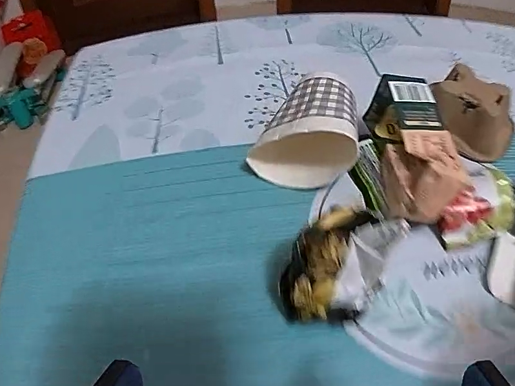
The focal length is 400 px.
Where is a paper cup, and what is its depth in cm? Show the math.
Pixel: (307, 144)
Edges: (281, 185), (350, 89)
Size in pixels = √((350 - 281)² + (185 - 89)²) = 118 px
Real size ≈ 9.0 cm
Depth = focal length × real size / size in pixels = 400 × 9.0 / 118 = 30.5 cm
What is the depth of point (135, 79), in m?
0.374
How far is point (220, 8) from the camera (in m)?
1.569
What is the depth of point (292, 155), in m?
0.294
